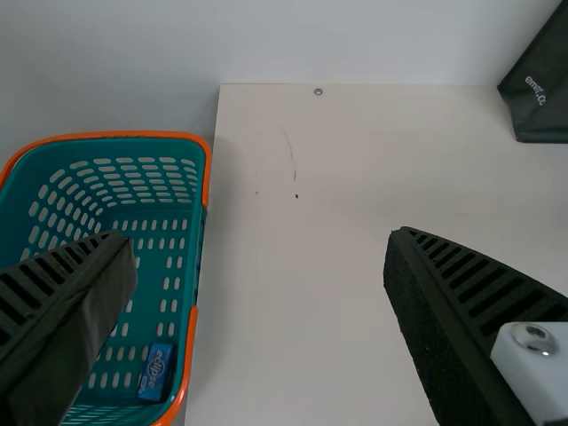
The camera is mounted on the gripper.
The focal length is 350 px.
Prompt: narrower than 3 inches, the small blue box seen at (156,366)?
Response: Yes.

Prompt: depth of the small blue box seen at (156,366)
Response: The camera is 19.8 inches from the small blue box seen at (156,366).

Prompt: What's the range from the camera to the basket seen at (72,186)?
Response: Maybe 21.4 inches.

